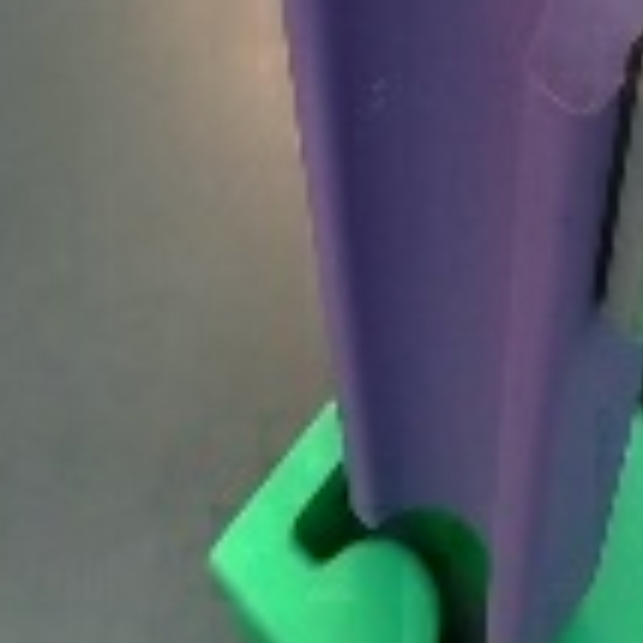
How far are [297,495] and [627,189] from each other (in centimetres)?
16.3

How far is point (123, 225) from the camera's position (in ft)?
1.205

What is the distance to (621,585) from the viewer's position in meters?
0.240

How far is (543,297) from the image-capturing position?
12.2 cm

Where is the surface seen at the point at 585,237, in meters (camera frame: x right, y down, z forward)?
(0.033, -0.008, 0.114)

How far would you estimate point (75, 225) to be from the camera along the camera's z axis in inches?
14.54

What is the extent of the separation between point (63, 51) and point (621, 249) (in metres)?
0.335

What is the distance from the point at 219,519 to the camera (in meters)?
0.312

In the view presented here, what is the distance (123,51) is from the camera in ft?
1.331

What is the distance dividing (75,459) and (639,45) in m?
0.258

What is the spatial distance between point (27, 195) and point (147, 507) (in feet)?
0.384

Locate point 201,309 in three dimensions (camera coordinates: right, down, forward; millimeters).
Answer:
(-42, -3, 347)

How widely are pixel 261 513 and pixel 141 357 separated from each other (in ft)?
0.323

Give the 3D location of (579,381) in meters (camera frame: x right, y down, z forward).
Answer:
(0.039, 0.007, 0.138)

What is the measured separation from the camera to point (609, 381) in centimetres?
14.9

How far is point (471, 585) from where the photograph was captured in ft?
0.927

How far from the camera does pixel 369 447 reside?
0.688ft
